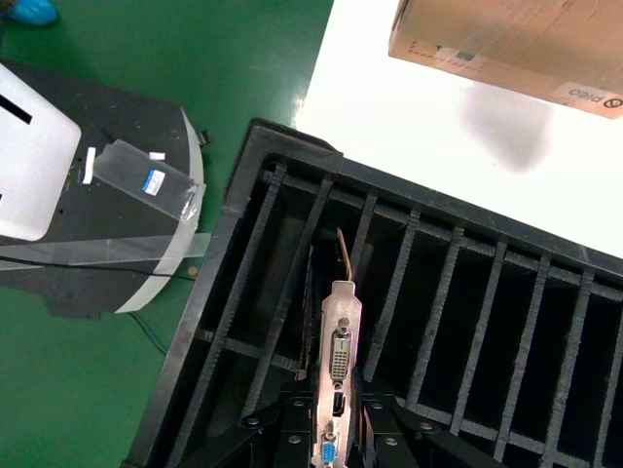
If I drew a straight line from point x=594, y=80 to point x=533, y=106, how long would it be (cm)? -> 6.7 centimetres
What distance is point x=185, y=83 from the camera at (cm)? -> 112.0 centimetres
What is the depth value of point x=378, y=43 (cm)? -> 47.7 centimetres
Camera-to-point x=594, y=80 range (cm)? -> 42.7 centimetres
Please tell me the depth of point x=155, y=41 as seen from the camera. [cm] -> 112.8 centimetres
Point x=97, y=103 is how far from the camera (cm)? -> 86.2 centimetres
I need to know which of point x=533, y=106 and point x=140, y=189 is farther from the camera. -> point x=140, y=189
